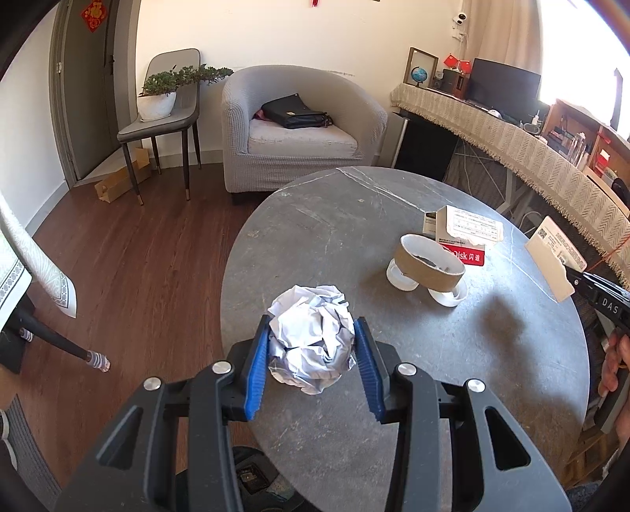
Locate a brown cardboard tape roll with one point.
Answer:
[430, 266]

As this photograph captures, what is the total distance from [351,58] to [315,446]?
5.630ft

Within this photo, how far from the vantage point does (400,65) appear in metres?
1.151

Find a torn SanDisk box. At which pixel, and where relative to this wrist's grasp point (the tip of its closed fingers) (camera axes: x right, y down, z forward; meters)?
(465,236), offset (0.144, -0.058, 0.065)

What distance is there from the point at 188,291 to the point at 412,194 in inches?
29.25

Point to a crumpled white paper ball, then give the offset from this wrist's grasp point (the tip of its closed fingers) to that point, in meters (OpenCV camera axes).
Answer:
(315, 347), offset (0.002, 0.003, -0.030)

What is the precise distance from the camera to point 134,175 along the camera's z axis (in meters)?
0.955

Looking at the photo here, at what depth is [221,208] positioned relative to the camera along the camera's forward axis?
1.099m

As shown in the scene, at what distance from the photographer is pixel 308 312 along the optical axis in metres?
0.109

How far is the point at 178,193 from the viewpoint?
1161mm

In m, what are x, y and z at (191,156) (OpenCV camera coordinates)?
(-0.812, -0.696, 1.365)

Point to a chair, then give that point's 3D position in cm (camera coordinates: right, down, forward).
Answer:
[158,126], at (-70.9, -61.7, 81.5)

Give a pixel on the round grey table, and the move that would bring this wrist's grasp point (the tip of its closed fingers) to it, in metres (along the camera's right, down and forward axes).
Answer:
(354, 220), offset (0.044, -0.078, 0.119)

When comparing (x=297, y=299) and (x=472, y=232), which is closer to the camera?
(x=297, y=299)

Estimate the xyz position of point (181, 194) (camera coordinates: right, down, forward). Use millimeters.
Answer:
(-722, -365, 1160)

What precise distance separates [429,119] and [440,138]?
29.5 centimetres

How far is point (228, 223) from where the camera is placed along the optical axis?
102.1cm

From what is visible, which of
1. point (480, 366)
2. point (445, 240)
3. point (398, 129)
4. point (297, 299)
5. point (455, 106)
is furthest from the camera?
point (398, 129)

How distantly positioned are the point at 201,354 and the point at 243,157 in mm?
743

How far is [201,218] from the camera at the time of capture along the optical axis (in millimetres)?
1033

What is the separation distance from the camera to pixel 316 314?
0.359 feet

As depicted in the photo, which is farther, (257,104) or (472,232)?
(257,104)
